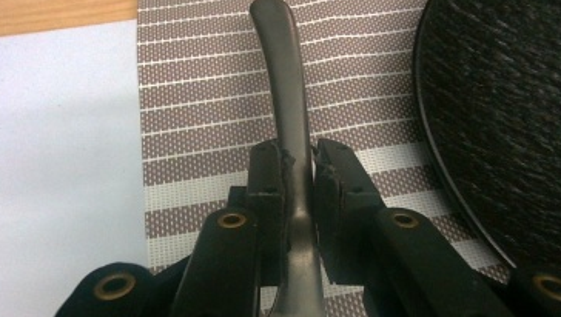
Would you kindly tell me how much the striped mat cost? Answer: I'm sorry, but the photo doesn't show what the mat cost, so I can't tell.
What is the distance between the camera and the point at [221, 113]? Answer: Approximately 0.156 m.
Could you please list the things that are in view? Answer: In view are a metal utensil held by black gripper jaws, a striped woven mat, a round dark plate-like object, a white sheet-like surface and a bit of wooden tabletop.
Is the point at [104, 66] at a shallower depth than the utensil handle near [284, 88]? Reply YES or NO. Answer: NO.
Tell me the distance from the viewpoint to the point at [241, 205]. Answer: Approximately 0.087 m.
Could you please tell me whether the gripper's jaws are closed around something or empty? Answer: Closed around something
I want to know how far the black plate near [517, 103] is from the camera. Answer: Approximately 0.151 m.
